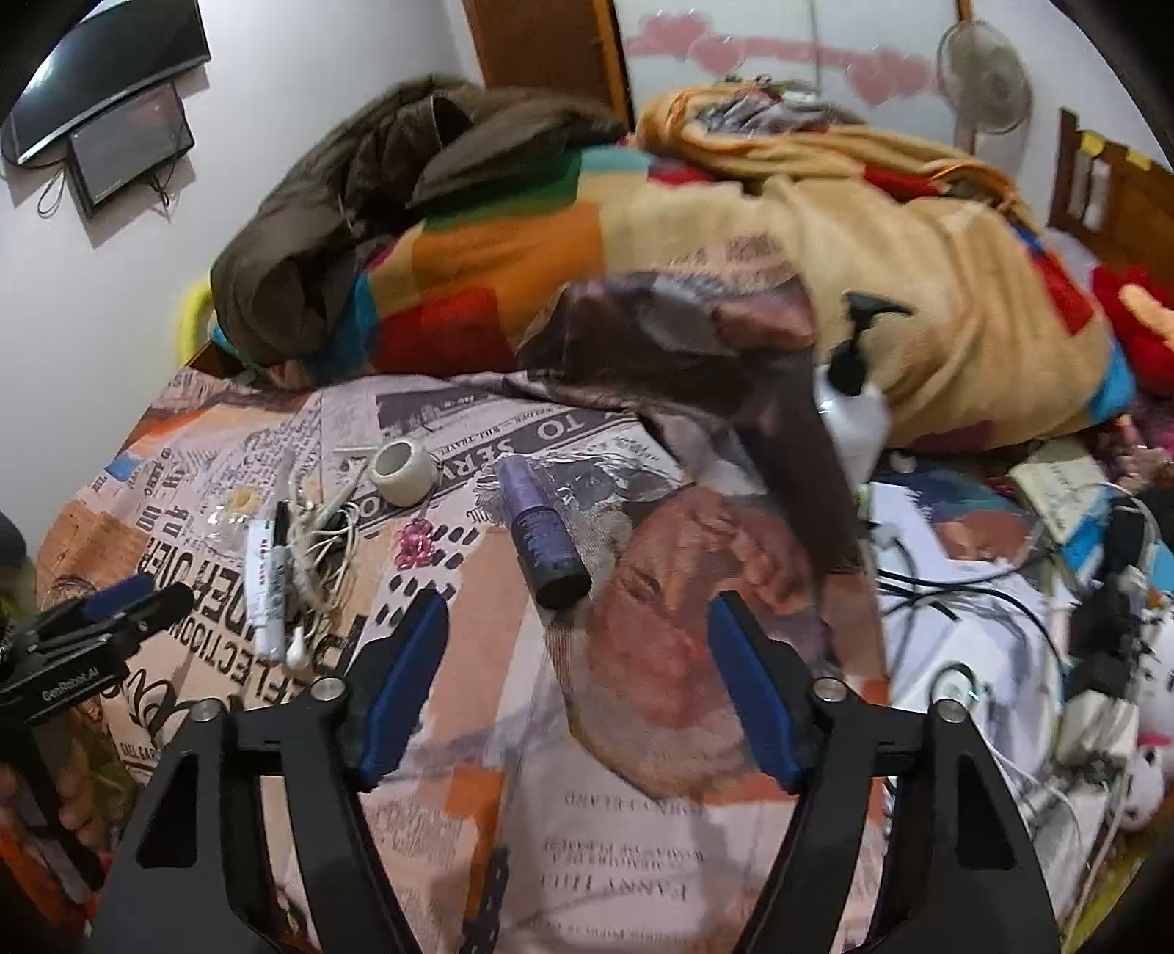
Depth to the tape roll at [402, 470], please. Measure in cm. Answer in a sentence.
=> The distance from the camera to the tape roll at [402, 470] is 24.1 cm.
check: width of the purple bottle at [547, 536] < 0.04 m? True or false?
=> True.
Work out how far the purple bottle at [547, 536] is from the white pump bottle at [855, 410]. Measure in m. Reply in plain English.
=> Straight-line distance, the purple bottle at [547, 536] to the white pump bottle at [855, 410]: 0.181 m.
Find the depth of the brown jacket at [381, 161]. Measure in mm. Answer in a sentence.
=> The range from the camera to the brown jacket at [381, 161] is 366 mm.
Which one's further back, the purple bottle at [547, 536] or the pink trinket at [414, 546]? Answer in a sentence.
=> In this photo, of the purple bottle at [547, 536] and the pink trinket at [414, 546], the more distant one is the pink trinket.
